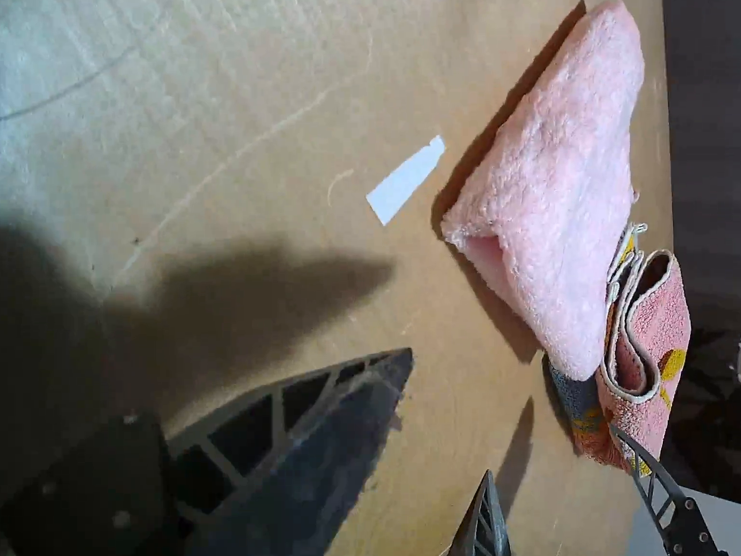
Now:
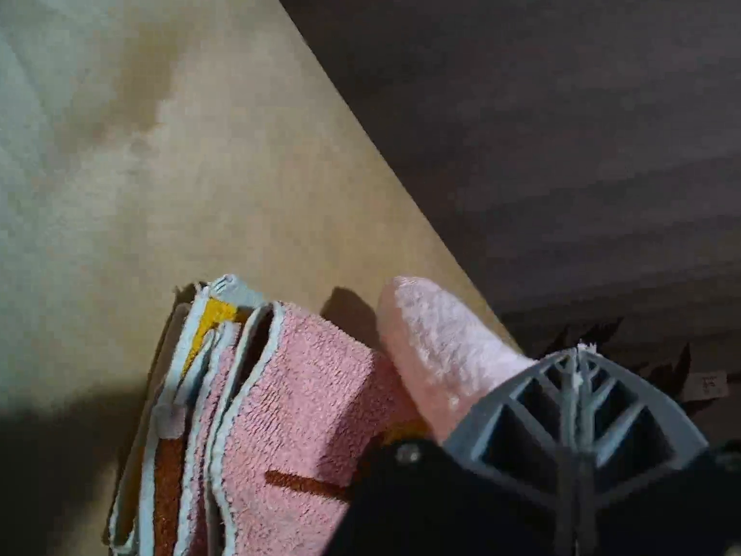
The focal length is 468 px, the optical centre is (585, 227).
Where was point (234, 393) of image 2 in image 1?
[635, 299]
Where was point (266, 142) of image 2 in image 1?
[646, 142]
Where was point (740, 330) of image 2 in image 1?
out of view
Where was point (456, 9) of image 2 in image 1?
[705, 31]
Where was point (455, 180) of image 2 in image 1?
hidden
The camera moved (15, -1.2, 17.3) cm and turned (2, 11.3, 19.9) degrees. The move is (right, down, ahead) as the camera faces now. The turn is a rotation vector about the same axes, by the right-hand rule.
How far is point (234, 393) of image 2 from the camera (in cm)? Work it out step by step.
Same point in image 1: (635, 299)
Lens distortion: too large to triangulate
Estimated depth ≈ 19.6 cm
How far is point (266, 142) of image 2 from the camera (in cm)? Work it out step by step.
Same point in image 1: (646, 142)
Lens distortion: too large to triangulate
Estimated depth ≈ 28.7 cm
